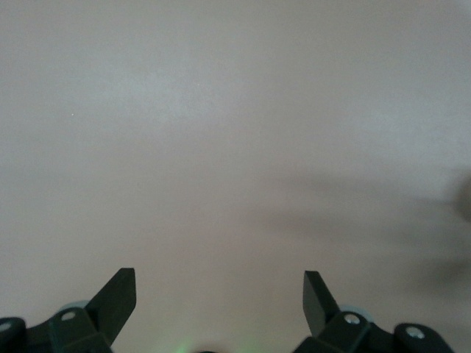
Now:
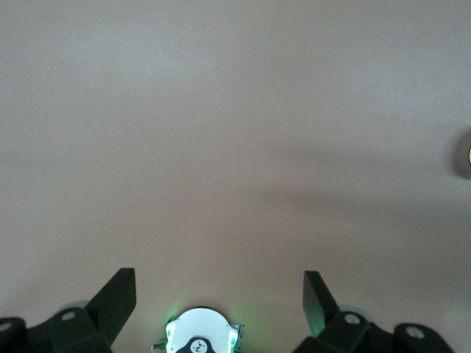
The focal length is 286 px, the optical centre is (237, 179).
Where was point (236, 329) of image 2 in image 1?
out of view
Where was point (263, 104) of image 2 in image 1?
[273, 150]
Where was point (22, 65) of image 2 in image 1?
[50, 111]
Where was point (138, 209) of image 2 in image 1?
[148, 249]
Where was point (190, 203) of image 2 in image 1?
[199, 244]
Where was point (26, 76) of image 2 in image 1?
[52, 122]
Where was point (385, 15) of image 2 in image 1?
[387, 70]
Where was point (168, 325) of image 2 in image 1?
out of view
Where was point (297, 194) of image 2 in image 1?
[306, 237]
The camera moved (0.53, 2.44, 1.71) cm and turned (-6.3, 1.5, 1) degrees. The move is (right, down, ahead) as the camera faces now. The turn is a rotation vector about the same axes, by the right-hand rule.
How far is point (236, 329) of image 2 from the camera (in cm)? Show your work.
Same point in image 1: out of view, so can't triangulate
Estimated depth: about 75.1 cm
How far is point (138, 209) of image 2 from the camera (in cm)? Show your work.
Same point in image 1: (148, 249)
Lens distortion: small
With the camera's turn undone = (148, 249) rotated by (6.3, -1.5, -1) degrees = (143, 218)
Parallax in y = 218 - 209 = 9 px, too small to triangulate
Estimated depth: about 66.0 cm
